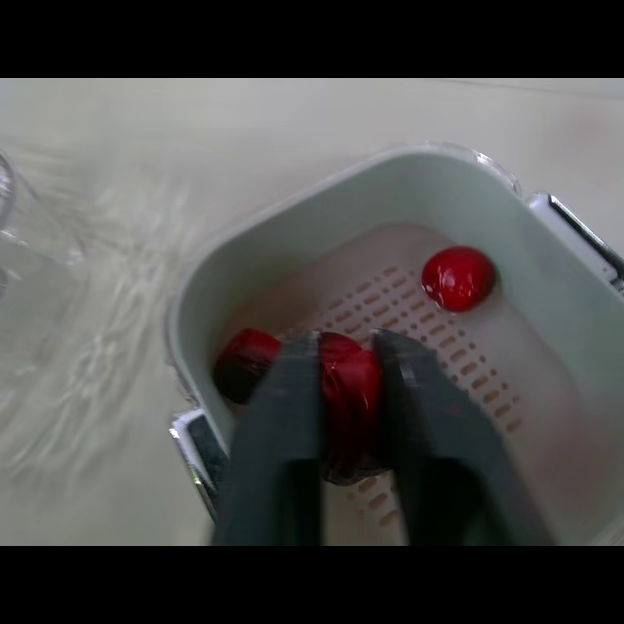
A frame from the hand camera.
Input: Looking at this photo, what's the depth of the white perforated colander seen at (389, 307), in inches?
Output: 6.9 in
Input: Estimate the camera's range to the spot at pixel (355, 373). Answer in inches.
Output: 3.0 in
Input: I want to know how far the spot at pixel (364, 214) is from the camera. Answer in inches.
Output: 6.4 in
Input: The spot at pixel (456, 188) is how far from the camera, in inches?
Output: 6.1 in
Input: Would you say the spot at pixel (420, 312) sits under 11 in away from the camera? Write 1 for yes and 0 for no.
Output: 1
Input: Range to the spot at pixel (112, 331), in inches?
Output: 8.0 in
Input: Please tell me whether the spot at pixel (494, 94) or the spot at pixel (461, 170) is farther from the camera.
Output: the spot at pixel (494, 94)
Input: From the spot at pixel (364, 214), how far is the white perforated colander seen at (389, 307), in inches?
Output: 1.7 in
